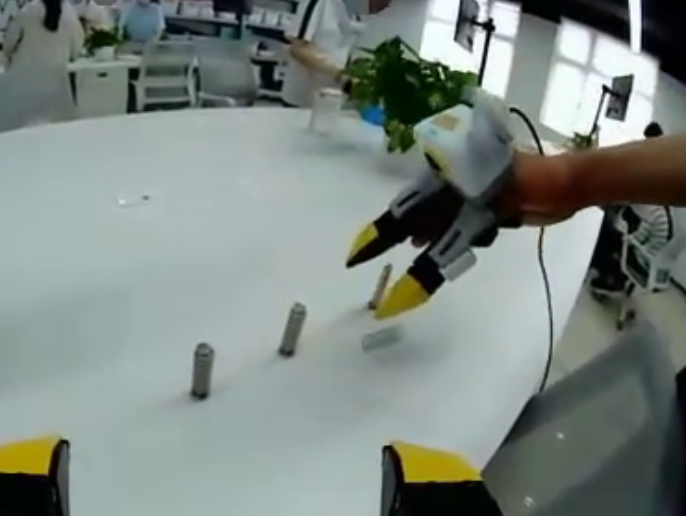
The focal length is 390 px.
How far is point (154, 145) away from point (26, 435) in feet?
2.40

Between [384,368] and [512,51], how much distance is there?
19.567ft

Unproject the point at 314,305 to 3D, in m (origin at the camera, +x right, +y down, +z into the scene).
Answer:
(-0.032, 0.054, 0.445)

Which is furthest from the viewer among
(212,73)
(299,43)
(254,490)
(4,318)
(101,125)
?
(212,73)

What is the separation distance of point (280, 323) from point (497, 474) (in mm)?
287

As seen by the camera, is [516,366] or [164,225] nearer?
[516,366]

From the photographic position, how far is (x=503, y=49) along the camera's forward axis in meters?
4.88

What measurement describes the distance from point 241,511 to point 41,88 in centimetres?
136.1

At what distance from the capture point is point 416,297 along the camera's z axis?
333mm

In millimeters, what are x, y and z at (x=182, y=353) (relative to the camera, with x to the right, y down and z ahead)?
(-144, 88, 328)

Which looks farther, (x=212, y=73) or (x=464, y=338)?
(x=212, y=73)

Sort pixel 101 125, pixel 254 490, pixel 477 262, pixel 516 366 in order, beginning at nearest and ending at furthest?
1. pixel 254 490
2. pixel 516 366
3. pixel 477 262
4. pixel 101 125

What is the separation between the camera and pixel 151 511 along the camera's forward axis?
0.20m

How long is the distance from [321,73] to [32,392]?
148.8 centimetres

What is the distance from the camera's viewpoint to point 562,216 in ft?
1.05

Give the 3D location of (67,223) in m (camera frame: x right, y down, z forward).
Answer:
(-0.379, -0.052, 0.447)

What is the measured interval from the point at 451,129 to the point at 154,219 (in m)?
0.42

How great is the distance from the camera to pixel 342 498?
255 mm

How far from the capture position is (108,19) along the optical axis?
3.14m

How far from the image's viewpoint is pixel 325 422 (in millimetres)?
313

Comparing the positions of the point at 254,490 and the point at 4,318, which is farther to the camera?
the point at 4,318

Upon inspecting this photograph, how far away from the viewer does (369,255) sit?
377 millimetres

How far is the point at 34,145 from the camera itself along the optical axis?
0.67 metres
